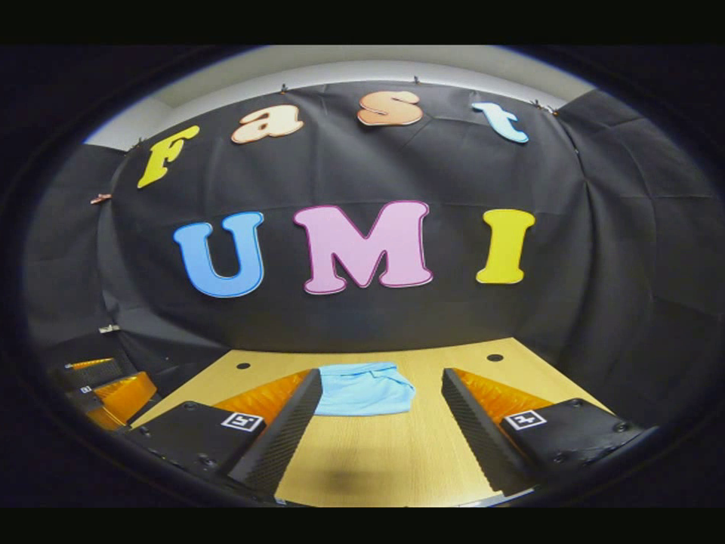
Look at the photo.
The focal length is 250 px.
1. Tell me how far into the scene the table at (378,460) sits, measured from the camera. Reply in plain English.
Approximately 30.5 centimetres.
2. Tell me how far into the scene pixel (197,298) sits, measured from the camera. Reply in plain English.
Approximately 65.2 centimetres.
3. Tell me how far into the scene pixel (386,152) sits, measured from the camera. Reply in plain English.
Approximately 60.3 centimetres.
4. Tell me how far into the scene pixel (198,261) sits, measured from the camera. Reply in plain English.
Approximately 63.2 centimetres.
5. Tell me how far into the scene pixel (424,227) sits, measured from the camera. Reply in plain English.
Approximately 64.5 centimetres.
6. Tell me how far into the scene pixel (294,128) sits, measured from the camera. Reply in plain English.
Approximately 58.8 centimetres.
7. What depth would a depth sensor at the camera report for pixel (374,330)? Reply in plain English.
72.3 centimetres.
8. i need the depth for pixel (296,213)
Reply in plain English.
64.3 centimetres.
